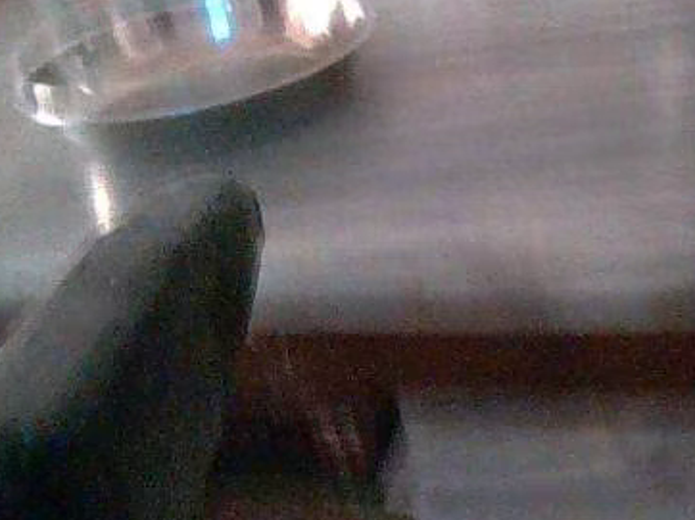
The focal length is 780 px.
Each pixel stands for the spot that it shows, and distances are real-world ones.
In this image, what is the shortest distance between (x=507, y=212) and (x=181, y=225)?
0.603 feet

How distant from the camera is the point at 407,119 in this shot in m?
0.33

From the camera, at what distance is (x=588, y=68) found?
0.34 metres

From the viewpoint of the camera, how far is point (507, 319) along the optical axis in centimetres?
21.3

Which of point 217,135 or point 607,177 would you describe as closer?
point 607,177

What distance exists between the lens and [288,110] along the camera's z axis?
1.152 ft

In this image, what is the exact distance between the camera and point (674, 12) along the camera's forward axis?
14.90 inches

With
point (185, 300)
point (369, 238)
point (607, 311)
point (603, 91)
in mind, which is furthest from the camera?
point (603, 91)

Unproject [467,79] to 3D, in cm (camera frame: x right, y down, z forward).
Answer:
(5.5, -8.3, 35.2)

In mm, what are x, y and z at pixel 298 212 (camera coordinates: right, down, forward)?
(-17, -17, 278)

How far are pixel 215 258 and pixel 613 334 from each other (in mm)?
147

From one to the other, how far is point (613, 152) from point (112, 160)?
8.11 inches

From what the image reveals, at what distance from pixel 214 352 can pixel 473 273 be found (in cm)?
15.4

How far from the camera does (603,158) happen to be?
0.879 ft

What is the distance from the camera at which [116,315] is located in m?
0.07

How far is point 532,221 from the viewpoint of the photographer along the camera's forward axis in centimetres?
24.5

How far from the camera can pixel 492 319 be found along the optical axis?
0.21 meters

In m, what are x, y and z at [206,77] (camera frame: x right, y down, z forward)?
(-0.064, -0.084, 0.363)

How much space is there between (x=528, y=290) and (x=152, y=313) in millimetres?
164

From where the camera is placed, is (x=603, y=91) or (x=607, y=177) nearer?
(x=607, y=177)

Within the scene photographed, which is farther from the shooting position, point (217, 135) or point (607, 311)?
point (217, 135)

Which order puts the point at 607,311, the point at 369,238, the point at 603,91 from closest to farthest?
1. the point at 607,311
2. the point at 369,238
3. the point at 603,91

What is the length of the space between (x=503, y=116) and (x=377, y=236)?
0.307ft
